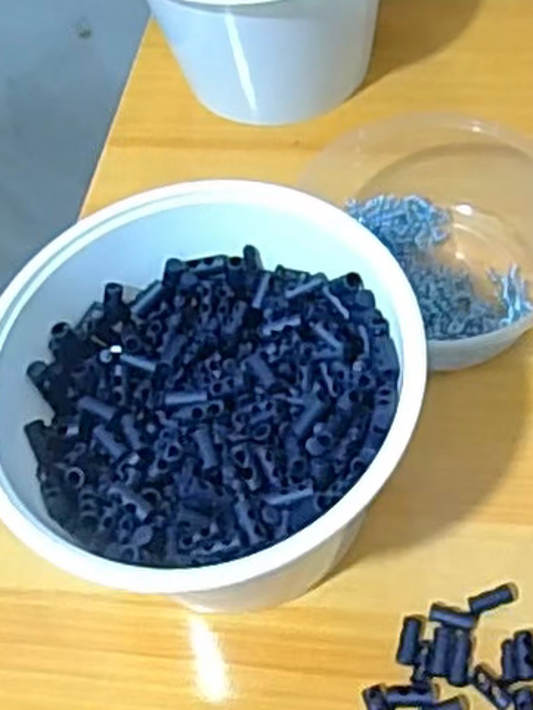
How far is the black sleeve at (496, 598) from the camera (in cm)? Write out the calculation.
Endpoints: (468, 609), (517, 590)
Physical size ≈ 2.2 cm
Apparent size = √((517 − 468)² + (609 − 590)²) = 53 px
Focal length ≈ 920 px
Depth = focal length × physical size ÷ apparent size = 920 × 2.2 ÷ 53 = 38.2 cm
